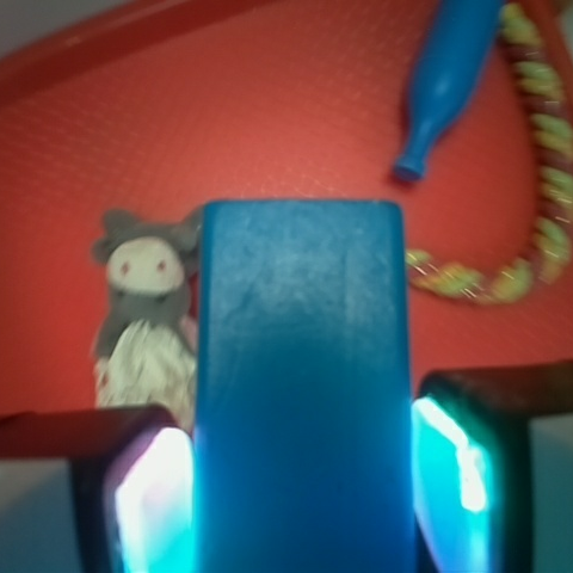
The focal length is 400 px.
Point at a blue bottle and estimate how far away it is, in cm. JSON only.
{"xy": [460, 38], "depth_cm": 18.0}
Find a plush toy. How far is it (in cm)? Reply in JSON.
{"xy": [145, 351], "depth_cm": 18.1}
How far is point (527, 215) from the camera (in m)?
0.214
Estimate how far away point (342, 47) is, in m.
0.210
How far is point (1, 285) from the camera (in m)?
0.209
